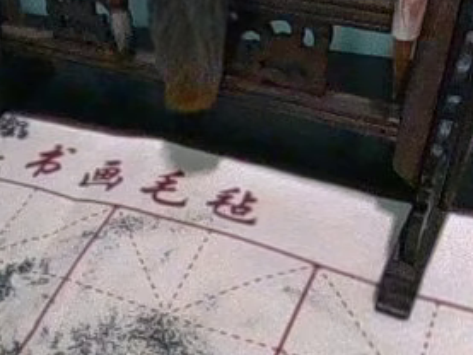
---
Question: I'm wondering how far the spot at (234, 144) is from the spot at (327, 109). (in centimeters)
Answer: roughly 7.8 centimetres

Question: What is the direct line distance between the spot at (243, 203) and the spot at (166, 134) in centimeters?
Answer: roughly 6.8 centimetres

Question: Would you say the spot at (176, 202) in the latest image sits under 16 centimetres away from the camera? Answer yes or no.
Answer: no

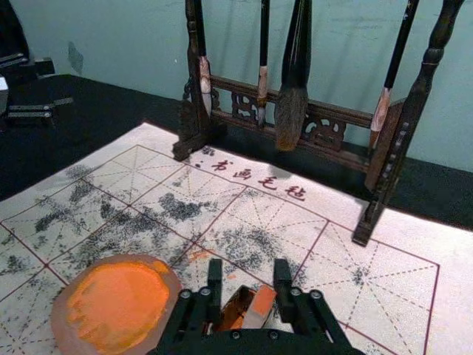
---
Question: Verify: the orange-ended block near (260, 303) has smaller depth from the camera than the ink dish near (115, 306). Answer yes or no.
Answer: yes

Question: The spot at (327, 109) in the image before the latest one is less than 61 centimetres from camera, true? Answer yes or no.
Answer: yes

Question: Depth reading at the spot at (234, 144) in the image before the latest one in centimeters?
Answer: roughly 35.6 centimetres

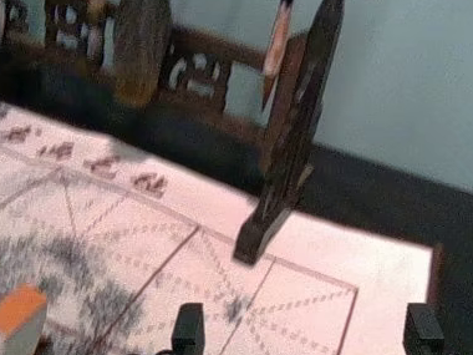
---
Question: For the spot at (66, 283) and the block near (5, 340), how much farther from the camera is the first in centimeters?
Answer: roughly 11.1 centimetres

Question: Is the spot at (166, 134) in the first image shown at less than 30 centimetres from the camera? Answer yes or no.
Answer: no

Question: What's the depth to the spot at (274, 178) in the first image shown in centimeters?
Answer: roughly 33.6 centimetres

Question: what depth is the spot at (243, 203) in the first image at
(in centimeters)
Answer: roughly 32.3 centimetres

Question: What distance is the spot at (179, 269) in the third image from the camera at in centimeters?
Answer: roughly 26.7 centimetres

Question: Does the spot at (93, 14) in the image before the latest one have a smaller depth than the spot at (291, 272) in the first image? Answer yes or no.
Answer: no

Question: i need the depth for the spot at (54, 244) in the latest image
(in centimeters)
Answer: roughly 26.9 centimetres

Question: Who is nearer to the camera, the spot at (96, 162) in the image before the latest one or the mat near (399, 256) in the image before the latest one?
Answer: the mat near (399, 256) in the image before the latest one

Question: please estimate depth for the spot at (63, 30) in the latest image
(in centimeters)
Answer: roughly 33.6 centimetres

